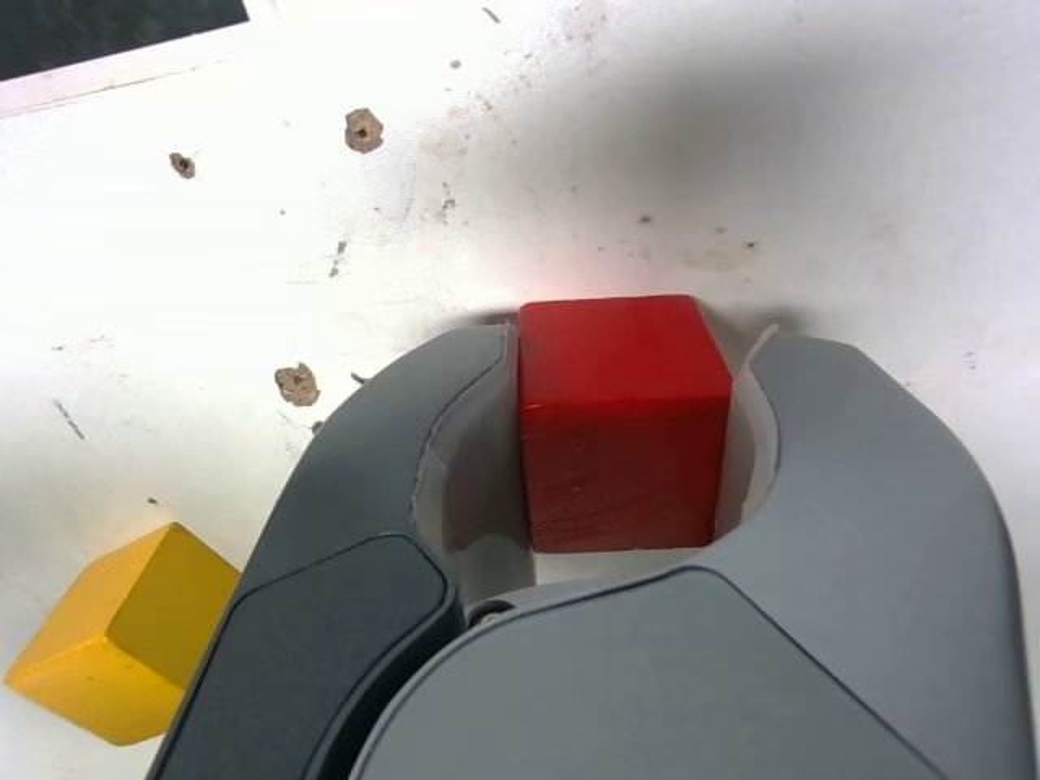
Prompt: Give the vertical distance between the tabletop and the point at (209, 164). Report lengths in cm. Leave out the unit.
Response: 0.0

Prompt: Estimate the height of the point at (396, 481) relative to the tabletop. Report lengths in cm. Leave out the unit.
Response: 6.9

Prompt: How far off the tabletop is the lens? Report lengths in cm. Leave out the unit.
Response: 13.2

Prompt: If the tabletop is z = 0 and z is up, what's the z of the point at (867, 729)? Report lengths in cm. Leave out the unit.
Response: 10.5

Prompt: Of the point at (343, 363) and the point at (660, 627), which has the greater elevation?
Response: point at (660, 627)

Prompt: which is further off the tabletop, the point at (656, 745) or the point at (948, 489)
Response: point at (656, 745)

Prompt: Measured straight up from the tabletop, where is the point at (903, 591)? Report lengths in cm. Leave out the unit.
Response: 9.3

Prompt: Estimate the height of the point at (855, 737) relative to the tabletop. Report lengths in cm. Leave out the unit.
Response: 10.6

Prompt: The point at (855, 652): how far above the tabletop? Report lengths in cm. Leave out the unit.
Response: 9.9

